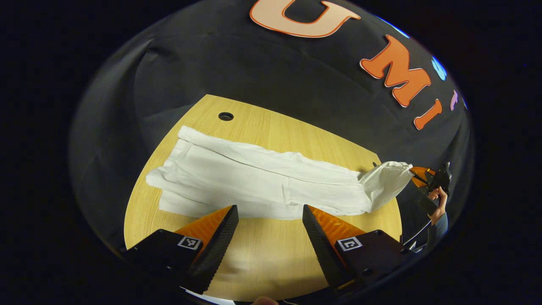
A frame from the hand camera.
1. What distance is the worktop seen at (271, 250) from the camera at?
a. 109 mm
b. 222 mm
b
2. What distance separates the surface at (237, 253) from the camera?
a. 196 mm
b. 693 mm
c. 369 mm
a
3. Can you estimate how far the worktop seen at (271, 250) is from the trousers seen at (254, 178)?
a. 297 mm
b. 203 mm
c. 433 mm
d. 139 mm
b
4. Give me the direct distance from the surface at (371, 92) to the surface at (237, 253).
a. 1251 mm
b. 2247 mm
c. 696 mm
c
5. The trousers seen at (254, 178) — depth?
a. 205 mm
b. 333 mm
b
